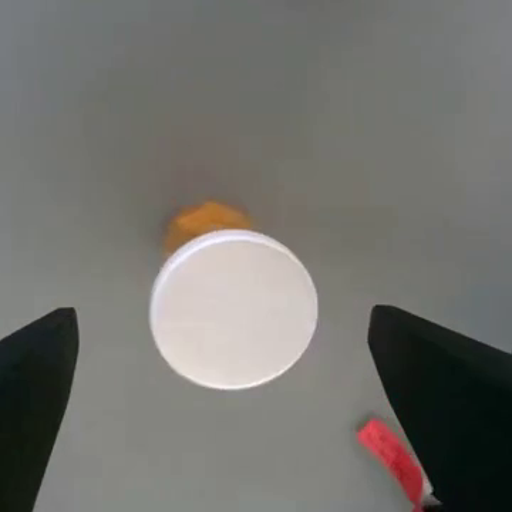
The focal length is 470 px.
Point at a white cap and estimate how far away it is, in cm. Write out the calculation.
Location: (232, 300)
Opposite edges: (150, 310), (316, 310)
Span in pixels = 316 − 150 = 166 px
Physical span ≈ 4.5 cm
Distance = focal length × physical span ÷ span in pixels = 470 × 4.5 ÷ 166 = 12.7 cm
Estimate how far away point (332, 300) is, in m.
0.191
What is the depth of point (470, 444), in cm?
7.5
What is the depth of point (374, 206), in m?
0.180
